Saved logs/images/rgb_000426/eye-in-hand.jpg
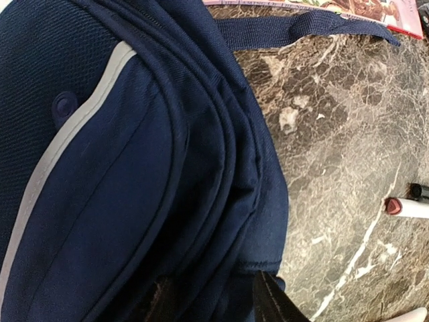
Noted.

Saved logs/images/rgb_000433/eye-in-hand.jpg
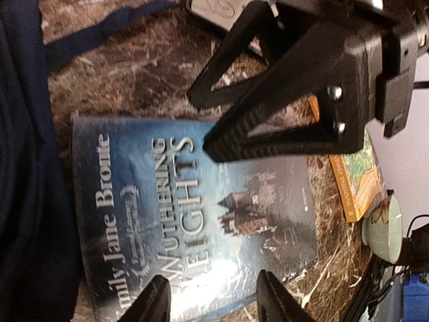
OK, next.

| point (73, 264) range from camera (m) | 0.103 |
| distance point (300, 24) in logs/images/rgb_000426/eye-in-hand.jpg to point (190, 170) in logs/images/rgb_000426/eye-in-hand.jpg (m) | 0.121 |
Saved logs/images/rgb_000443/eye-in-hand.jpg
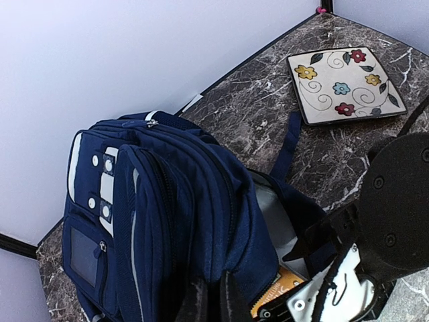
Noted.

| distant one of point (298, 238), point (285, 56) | point (285, 56) |
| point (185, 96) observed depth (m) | 0.530 |
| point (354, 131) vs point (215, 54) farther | point (215, 54) |
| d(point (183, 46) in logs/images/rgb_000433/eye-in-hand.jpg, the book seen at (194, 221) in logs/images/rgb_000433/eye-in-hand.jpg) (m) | 0.164 |
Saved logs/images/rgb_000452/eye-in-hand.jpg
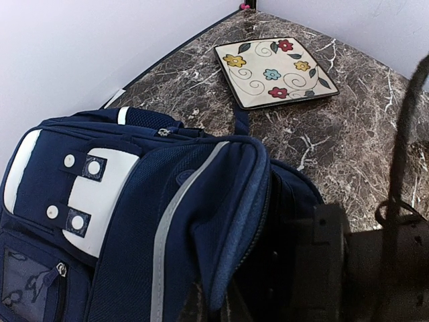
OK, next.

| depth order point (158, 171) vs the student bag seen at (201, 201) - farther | point (158, 171) |
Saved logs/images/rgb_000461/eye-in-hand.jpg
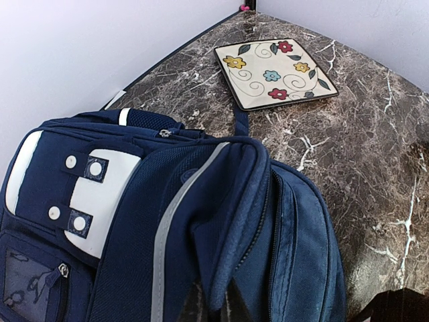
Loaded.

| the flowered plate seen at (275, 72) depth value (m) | 0.439 |
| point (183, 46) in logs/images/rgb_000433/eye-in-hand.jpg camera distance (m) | 0.206 |
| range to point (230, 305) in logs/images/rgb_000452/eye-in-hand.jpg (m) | 0.067 |
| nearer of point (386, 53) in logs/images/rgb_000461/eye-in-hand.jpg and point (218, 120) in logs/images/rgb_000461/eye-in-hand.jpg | point (218, 120) in logs/images/rgb_000461/eye-in-hand.jpg |
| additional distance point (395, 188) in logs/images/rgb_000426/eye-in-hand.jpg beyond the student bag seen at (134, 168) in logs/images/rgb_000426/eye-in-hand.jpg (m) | 0.043 |
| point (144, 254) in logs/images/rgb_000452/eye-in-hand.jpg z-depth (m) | 0.154 |
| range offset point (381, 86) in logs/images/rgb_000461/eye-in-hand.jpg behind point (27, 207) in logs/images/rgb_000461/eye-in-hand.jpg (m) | 0.224 |
